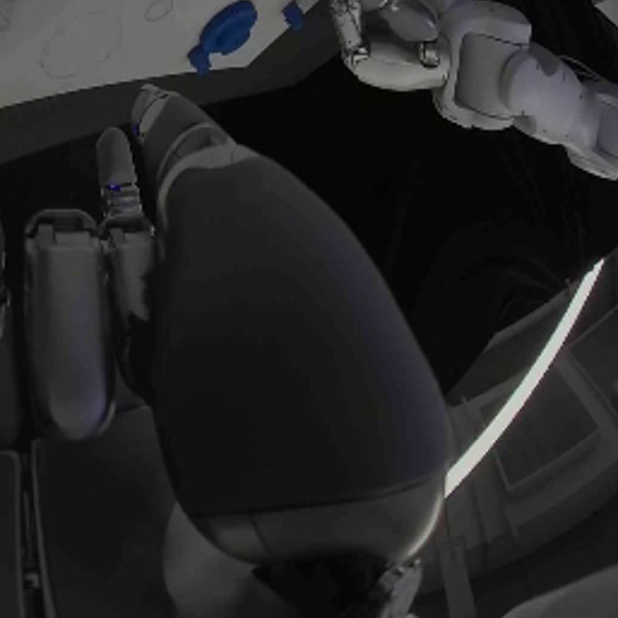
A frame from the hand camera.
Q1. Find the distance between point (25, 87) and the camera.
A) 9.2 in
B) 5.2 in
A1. B

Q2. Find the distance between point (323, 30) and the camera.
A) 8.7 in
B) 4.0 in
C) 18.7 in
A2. C

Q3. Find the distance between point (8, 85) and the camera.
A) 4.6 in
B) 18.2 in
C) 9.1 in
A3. A

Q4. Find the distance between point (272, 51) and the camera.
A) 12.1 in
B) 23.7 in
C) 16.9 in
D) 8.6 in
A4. C

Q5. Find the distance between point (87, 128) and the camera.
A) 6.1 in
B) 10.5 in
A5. B

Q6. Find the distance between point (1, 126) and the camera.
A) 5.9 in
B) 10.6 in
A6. A

